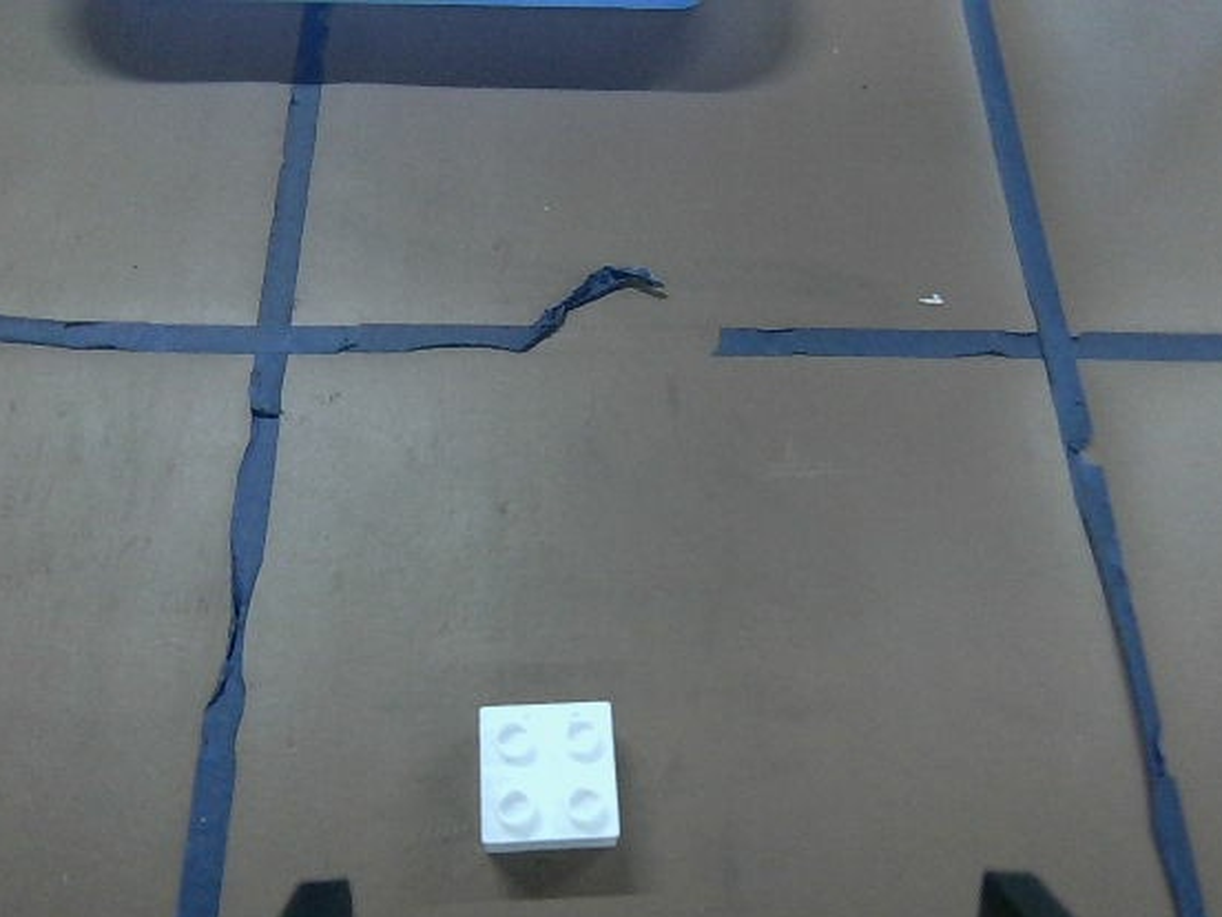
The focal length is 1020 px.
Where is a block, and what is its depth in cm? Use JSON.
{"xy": [547, 754], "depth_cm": 24.1}
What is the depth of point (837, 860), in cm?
25.3
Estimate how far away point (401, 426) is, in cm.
29.9
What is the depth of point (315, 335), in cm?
31.1
